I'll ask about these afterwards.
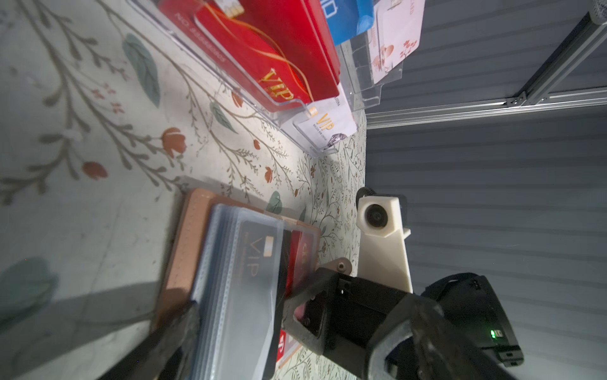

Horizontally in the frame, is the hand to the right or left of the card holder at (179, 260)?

Right.

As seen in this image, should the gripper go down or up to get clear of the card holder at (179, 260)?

Down.

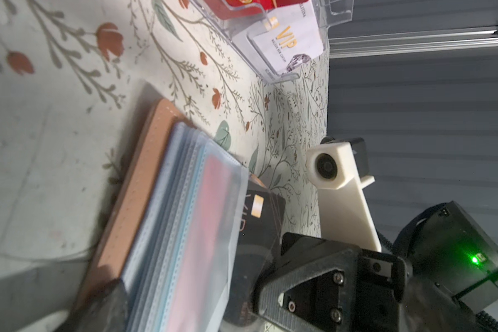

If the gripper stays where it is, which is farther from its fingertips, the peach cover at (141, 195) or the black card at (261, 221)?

The black card.

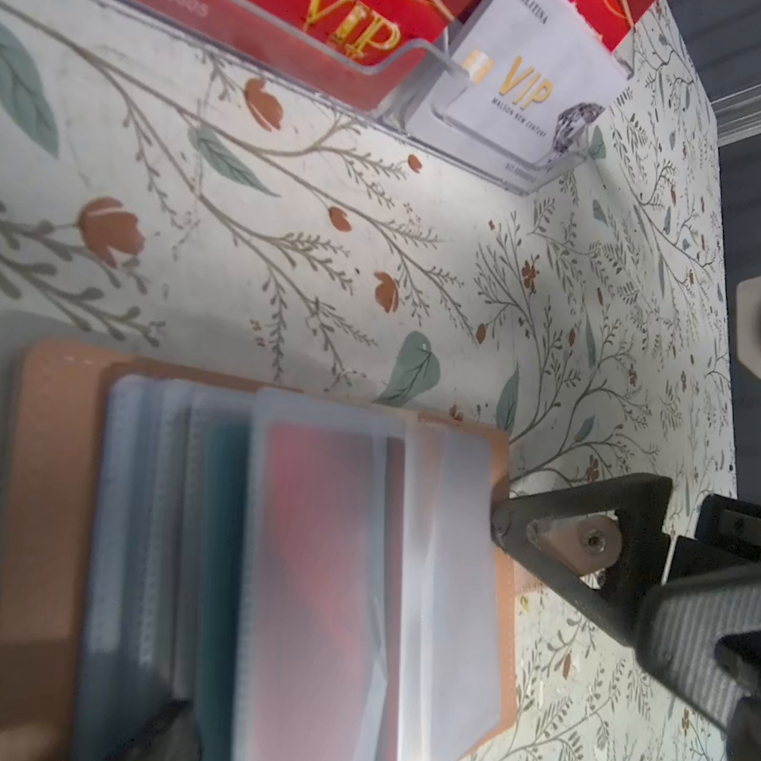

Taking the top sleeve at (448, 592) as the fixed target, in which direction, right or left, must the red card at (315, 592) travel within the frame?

Right.

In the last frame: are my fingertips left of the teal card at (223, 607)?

Nope.

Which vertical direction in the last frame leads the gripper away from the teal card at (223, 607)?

Down.

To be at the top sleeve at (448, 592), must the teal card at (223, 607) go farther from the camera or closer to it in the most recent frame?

Farther.

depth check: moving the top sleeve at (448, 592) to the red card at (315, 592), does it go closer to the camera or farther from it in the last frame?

Closer.

